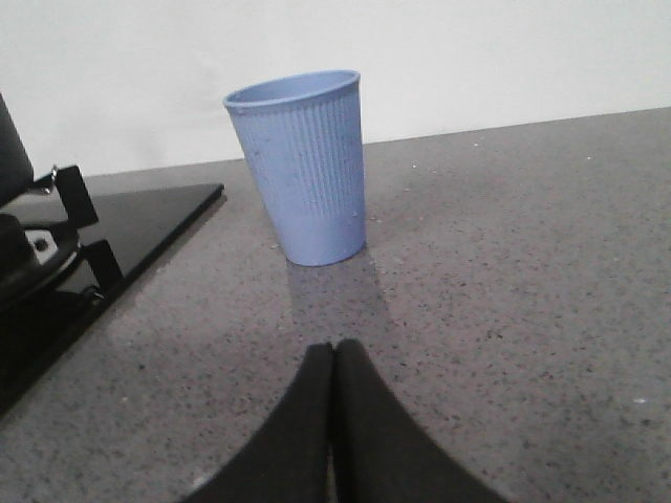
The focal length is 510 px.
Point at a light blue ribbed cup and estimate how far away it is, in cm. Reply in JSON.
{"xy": [297, 123], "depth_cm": 27.5}
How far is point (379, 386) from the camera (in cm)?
8.6
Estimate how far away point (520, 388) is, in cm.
20.5
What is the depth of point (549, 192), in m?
0.369
